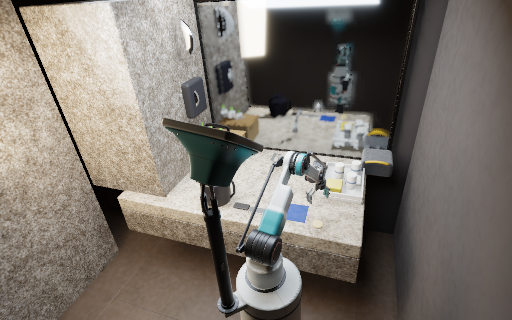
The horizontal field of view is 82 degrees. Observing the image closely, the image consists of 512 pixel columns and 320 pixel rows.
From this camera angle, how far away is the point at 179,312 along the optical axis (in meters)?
2.43

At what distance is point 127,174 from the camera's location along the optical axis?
7.780 ft

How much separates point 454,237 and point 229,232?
54.46 inches

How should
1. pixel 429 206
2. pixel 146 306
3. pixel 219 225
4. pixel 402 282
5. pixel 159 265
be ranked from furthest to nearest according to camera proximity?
pixel 159 265
pixel 146 306
pixel 402 282
pixel 429 206
pixel 219 225

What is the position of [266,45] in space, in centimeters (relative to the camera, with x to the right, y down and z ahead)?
(8.6, -94.3, 242.9)

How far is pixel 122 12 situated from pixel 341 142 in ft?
6.34

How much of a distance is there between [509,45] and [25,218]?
9.391 feet

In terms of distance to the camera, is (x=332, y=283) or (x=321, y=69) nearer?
(x=321, y=69)

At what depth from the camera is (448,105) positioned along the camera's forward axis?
163.8 centimetres

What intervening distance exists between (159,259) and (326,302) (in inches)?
63.98

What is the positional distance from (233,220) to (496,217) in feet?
4.88

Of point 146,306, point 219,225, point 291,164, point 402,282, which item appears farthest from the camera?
point 146,306

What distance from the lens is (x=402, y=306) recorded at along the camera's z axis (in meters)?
2.16

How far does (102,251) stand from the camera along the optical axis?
281.7 cm

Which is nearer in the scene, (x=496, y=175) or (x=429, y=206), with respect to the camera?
(x=496, y=175)

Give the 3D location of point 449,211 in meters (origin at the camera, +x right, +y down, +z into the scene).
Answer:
(0.921, 0.245, 1.404)

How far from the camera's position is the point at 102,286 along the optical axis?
2.69 metres

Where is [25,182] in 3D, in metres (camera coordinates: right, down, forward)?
(-1.625, 0.159, 2.079)

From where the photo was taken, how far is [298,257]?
2046 mm

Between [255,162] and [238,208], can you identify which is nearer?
[238,208]

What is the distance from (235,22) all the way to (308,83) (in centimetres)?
78.0

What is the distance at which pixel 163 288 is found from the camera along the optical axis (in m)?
2.63

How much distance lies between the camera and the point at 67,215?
7.943ft
